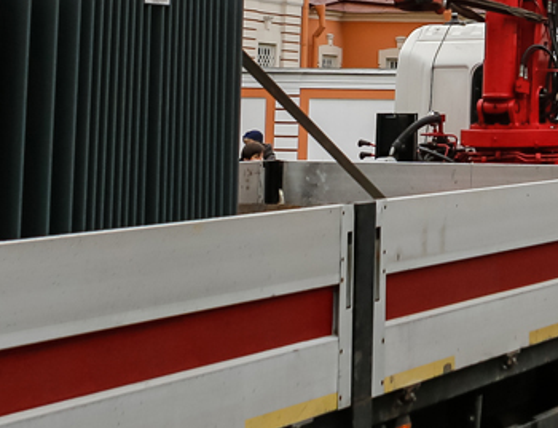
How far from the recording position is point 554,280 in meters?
4.19

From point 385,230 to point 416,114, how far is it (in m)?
5.40

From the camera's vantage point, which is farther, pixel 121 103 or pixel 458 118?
pixel 458 118

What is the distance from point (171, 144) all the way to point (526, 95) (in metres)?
4.75

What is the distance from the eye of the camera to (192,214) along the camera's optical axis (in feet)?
11.9

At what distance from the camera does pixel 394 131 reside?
8272 millimetres

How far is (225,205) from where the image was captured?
373 cm

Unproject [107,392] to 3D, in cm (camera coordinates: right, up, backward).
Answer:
(-34, -35, -236)

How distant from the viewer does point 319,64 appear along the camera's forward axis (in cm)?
2843

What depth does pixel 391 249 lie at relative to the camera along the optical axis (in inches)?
126

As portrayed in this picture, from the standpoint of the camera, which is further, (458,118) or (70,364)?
(458,118)

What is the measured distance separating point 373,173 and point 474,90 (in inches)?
104

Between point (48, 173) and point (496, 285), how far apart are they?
5.05 ft

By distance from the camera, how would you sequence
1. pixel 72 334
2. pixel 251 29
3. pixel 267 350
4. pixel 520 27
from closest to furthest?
pixel 72 334
pixel 267 350
pixel 520 27
pixel 251 29

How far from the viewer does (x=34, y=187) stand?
3063 millimetres

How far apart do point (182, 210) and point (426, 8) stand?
13.6ft

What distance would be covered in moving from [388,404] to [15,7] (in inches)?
58.5

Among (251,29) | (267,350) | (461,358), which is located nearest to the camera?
(267,350)

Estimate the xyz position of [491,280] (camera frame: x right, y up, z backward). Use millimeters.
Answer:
(672, -206, -3759)

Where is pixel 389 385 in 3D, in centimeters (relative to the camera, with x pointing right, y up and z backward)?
(30, -46, -323)

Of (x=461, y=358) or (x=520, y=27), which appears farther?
(x=520, y=27)

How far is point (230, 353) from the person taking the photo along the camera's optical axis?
2689 mm

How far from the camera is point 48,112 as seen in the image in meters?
3.02
